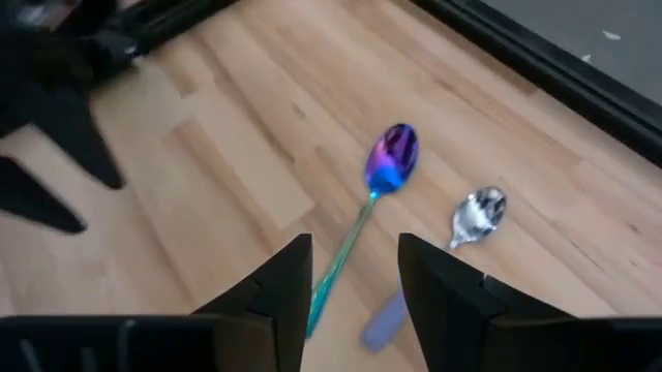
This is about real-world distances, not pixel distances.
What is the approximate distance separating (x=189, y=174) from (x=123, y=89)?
0.16m

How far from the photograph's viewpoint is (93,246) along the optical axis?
316mm

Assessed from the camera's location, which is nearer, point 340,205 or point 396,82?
point 340,205

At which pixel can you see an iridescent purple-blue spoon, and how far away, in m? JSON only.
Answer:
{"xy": [390, 156], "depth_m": 0.294}

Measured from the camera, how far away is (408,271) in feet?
0.32

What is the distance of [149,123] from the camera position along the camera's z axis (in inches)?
14.71

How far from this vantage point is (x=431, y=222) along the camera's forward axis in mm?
294

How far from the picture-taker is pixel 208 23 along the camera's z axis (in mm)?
436

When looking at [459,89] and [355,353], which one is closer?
[355,353]

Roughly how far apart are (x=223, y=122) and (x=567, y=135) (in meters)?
0.34

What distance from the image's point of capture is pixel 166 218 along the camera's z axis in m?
0.32

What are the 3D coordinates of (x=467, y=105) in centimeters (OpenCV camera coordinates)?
(14.1, -8.4, 34.1)

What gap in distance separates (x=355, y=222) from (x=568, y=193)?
7.43 inches

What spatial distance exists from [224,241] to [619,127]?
374mm

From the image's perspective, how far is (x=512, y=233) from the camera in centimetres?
28.3

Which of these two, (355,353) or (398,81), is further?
(398,81)

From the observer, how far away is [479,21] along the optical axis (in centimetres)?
36.6

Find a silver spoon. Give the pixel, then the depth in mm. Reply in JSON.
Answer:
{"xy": [476, 215], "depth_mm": 273}

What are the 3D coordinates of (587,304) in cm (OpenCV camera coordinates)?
(19.8, 8.9, 25.4)
